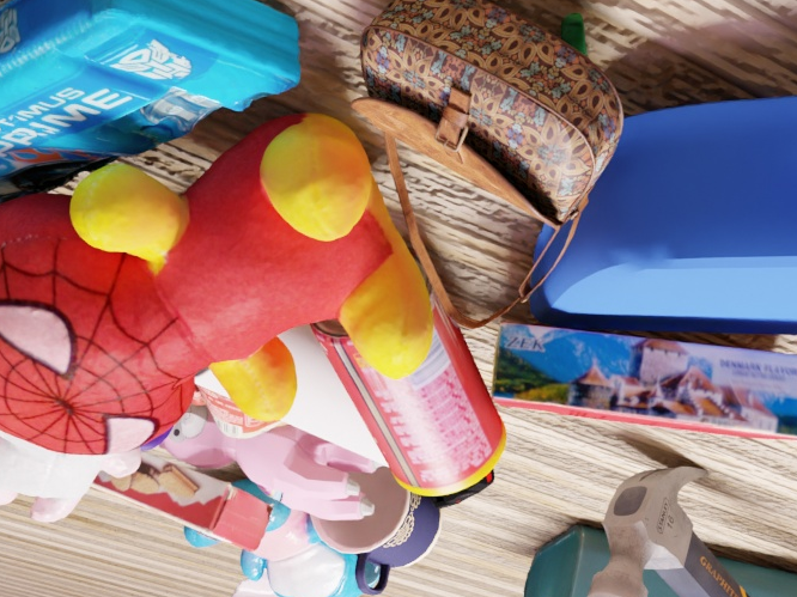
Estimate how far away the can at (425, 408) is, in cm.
56.6
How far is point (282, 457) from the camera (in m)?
0.777
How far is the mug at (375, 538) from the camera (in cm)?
87.0
